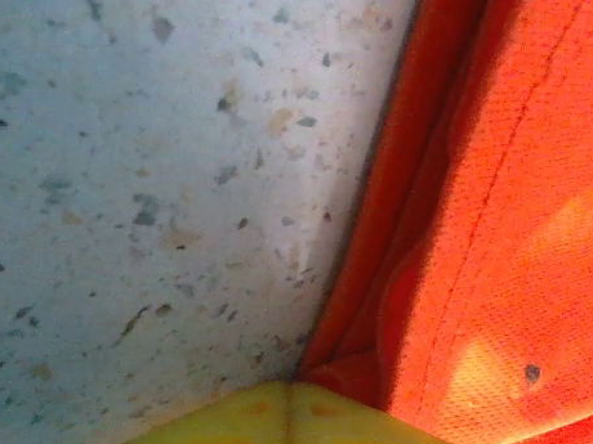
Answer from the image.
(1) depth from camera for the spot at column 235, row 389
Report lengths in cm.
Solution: It's about 8cm away.
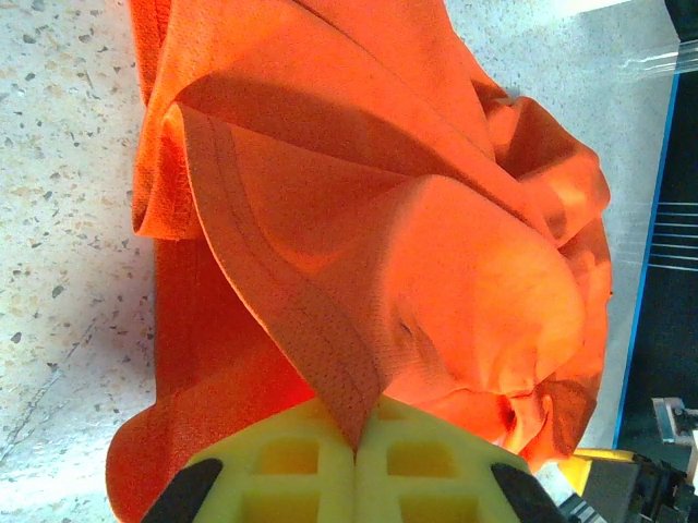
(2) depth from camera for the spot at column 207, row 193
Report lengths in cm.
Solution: It's about 12cm away.
